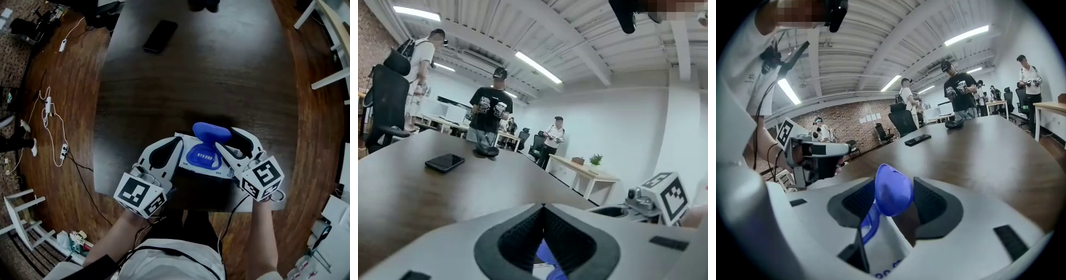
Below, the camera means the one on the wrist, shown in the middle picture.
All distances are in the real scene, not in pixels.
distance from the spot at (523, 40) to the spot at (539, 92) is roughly 2.7 m
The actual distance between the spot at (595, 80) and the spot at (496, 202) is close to 3.4 m.
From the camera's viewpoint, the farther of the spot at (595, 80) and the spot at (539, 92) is the spot at (539, 92).
